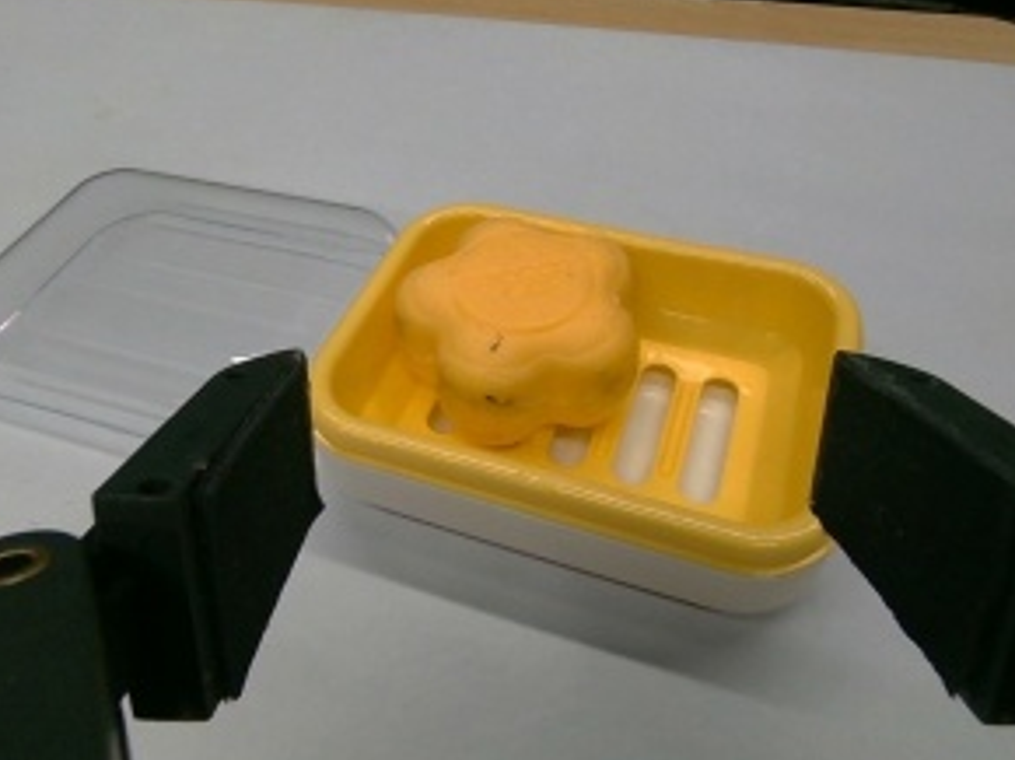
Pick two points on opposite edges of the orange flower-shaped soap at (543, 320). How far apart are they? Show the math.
Actual size ≈ 5.6 cm
Endpoints: (410, 354), (627, 300)
Size in pixels = sqrt((627 - 410)^2 + (354 - 300)^2) = 224 px
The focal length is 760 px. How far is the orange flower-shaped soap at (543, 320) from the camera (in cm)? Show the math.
Distance = focal length * actual size / size in pixels = 760 * 5.6 / 224 = 19.0 cm
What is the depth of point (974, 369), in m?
0.225
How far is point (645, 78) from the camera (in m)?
0.340
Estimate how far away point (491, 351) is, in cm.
17.8
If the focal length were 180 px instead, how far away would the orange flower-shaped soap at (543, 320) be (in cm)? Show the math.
Distance = focal length * actual size / size in pixels = 180 * 5.6 / 224 = 4.5 cm
